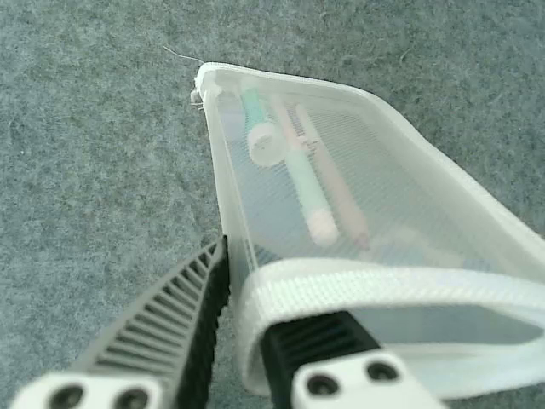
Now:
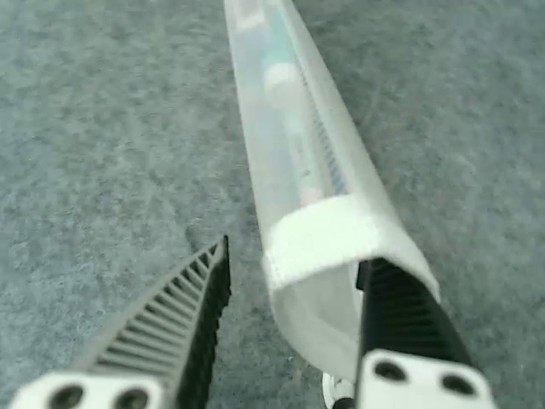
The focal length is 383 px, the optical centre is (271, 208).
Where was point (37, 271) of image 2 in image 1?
[45, 251]
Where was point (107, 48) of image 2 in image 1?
[159, 43]
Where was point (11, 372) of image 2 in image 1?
[0, 346]
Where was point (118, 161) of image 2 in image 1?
[148, 157]
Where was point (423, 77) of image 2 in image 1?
[458, 134]
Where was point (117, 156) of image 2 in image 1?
[149, 152]
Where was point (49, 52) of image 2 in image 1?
[99, 34]
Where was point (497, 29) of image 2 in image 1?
[537, 101]
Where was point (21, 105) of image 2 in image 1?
[61, 82]
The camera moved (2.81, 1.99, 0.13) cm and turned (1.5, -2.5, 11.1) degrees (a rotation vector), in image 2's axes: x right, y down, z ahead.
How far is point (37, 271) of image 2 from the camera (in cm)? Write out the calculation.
In image 1: (45, 251)
Lens distortion: small
Corrected for the turn = (45, 251) rotated by (-1.5, 2.5, -11.1) degrees = (79, 300)
Shift in x = 79 − 37 = 42 px
Pixels from centre = 79 − 271 = -192 px
Depth = (focal length × move right − pixels from centre × move ahead) ÷ shift = (383 × 2.81 − (-192) × 0.13) ÷ 42 = (1076.23 − (-24.96)) ÷ 42 = 1101.19 ÷ 42 = 26.2 cm
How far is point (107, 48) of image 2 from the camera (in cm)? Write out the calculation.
In image 1: (159, 43)
Lens distortion: small
Corrected for the turn = (159, 43) rotated by (-1.5, 2.5, -11.1) degrees = (150, 79)
Shift in x = 150 − 107 = 43 px
Pixels from centre = 150 − 271 = -121 px
Depth = (focal length × move right − pixels from centre × move ahead) ÷ shift = (383 × 2.81 − (-121) × 0.13) ÷ 43 = (1076.23 − (-15.73)) ÷ 43 = 1091.96 ÷ 43 = 25.4 cm
